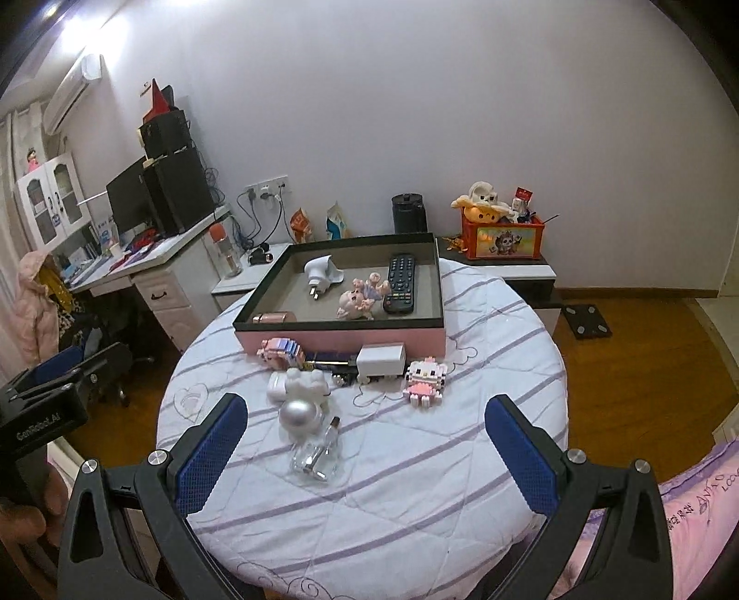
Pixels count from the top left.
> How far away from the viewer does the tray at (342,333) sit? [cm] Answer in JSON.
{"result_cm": 34}
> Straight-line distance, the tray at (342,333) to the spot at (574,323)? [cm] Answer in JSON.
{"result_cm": 144}
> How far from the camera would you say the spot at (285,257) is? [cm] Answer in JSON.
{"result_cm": 52}
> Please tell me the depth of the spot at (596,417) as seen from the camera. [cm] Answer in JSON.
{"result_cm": 82}
